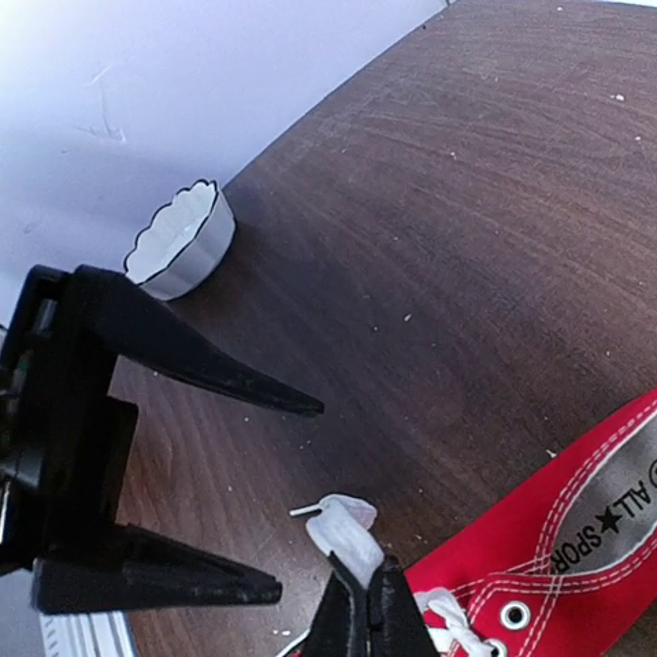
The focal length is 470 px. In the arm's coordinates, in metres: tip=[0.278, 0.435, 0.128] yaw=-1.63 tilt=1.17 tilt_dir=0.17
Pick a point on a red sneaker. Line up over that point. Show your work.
Red sneaker: pixel (493, 596)
Spot straight below the gripper: (457, 595)
Offset right in the picture: about 0.012 m
Offset up in the picture: about -0.002 m
Picture right, in the arm's axes = (cos(yaw), sin(yaw)) = (cos(-1.63), sin(-1.63)) = (-0.059, -0.998)
Picture up, in the arm's axes = (-sin(yaw), cos(yaw)) = (0.998, -0.059)
Move = offset right * picture right + offset up * picture up = 0.012 * (-0.059, -0.998) + (-0.002) * (0.998, -0.059) = (-0.003, -0.012) m
New position = tip + move = (0.278, 0.435) + (-0.003, -0.012) = (0.275, 0.423) m
Distance to move = sqrt((-0.003)^2 + (-0.012)^2) = 0.012 m
Lined up already (within 0.02 m)? 0.012 < 0.02, so yes
